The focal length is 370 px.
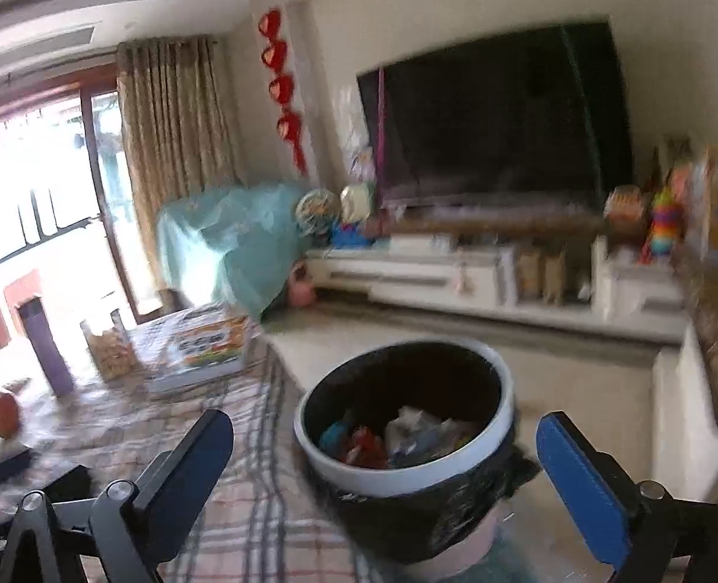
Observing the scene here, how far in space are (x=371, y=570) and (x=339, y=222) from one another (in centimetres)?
195.8

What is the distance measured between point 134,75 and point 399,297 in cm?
252.9

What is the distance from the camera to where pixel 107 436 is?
0.376 m

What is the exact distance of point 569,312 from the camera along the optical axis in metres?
1.181

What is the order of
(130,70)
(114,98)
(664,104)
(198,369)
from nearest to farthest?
(198,369), (664,104), (130,70), (114,98)

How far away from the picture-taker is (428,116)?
1.460 meters

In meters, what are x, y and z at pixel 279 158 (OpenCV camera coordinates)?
(-0.581, -0.963, 2.493)

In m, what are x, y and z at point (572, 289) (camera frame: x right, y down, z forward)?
(0.858, -0.015, 1.299)

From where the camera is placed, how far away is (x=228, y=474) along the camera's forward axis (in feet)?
0.980

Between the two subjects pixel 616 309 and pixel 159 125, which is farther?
pixel 159 125

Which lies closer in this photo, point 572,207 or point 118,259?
point 572,207

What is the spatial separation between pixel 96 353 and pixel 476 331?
1337 mm

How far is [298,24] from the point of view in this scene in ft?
6.251

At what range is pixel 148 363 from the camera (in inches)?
23.09

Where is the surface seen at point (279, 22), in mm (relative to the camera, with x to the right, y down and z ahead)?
(-561, -1795, 1911)

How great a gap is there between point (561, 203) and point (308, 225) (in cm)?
136.4

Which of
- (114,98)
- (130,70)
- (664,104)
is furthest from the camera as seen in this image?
(114,98)

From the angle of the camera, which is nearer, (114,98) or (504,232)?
(504,232)

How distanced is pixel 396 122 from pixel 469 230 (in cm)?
64.1

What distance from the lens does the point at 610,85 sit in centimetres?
89.4

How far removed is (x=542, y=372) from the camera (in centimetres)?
108.3

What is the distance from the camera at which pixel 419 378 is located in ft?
1.350

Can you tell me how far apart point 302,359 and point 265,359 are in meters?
1.090
